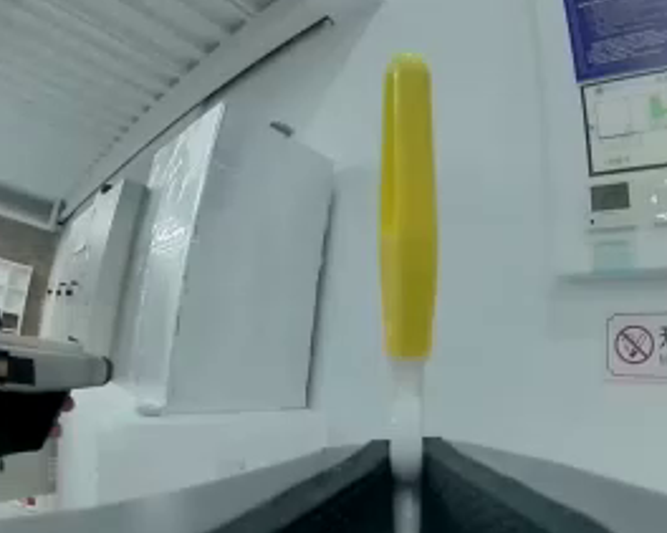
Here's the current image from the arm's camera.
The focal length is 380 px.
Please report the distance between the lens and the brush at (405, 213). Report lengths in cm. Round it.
It's 11 cm away.
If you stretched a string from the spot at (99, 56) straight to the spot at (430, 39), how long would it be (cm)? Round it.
Around 214 cm, point to point.
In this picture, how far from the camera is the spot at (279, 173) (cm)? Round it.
Somewhere near 95 cm.
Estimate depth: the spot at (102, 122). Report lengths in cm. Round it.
About 278 cm from the camera.
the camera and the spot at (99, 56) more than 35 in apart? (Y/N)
Y
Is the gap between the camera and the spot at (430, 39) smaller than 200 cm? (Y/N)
Y
